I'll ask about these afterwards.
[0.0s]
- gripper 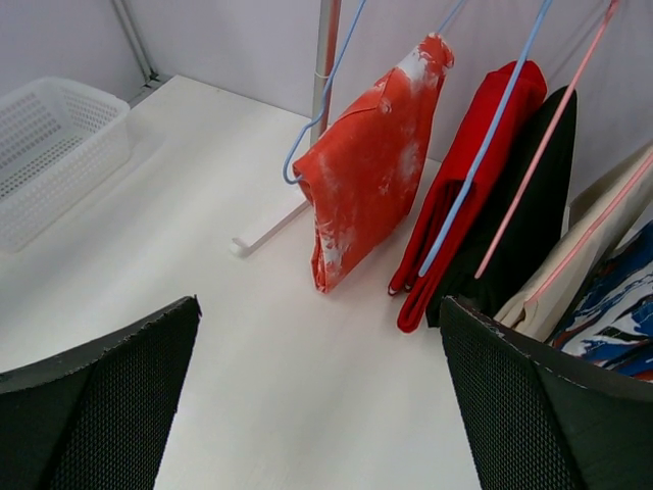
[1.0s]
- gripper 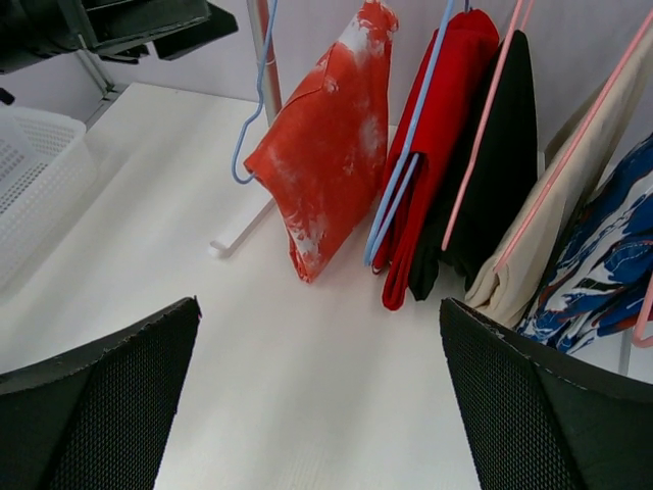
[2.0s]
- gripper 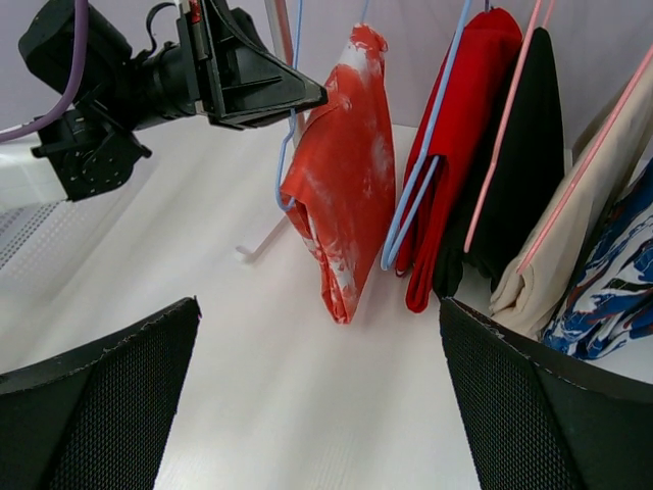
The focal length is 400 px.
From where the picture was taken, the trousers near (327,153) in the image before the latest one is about 45.1 cm away.
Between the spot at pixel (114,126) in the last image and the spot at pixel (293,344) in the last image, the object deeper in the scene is the spot at pixel (293,344) in the last image.
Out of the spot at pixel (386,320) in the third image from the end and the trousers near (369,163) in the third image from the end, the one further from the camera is the spot at pixel (386,320) in the third image from the end.
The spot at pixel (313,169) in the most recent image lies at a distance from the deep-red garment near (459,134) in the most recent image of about 12.6 cm.
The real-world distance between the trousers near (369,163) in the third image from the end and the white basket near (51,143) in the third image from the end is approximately 72.4 cm.
